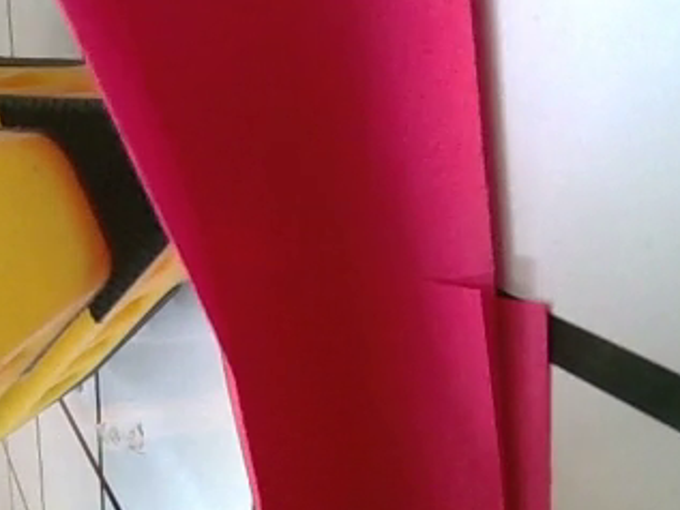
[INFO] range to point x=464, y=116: 74 millimeters
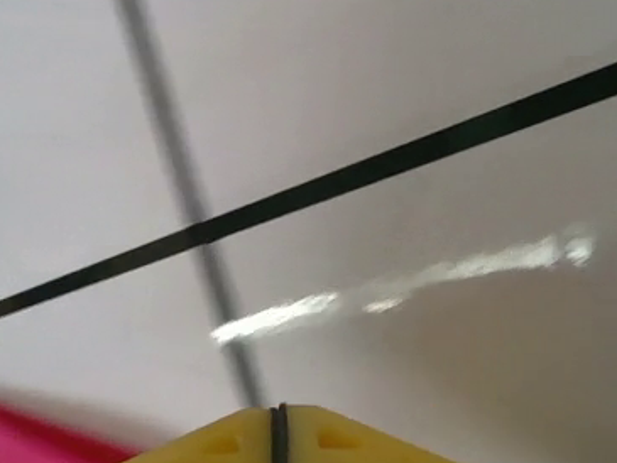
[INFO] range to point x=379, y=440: 80 millimeters
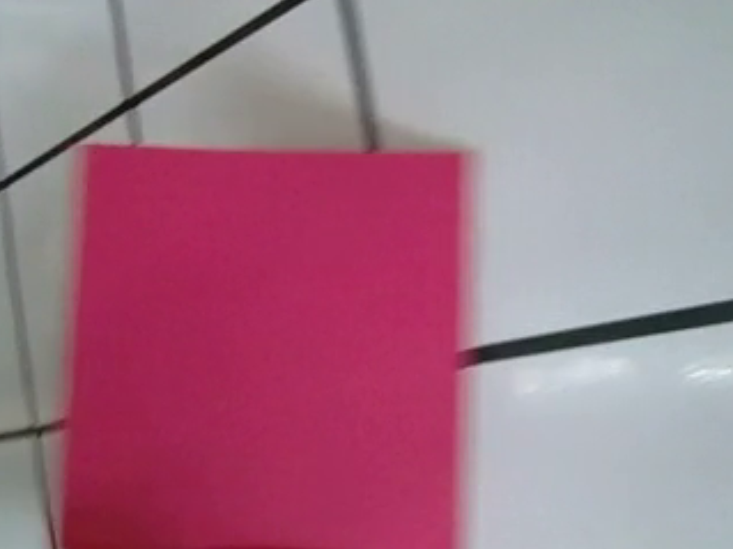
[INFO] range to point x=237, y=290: 214 millimeters
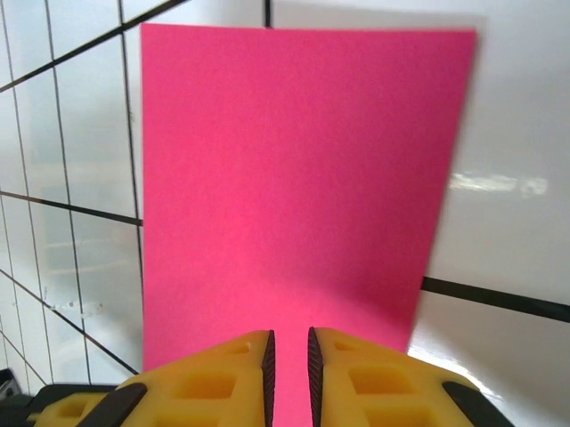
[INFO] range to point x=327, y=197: 109 millimeters
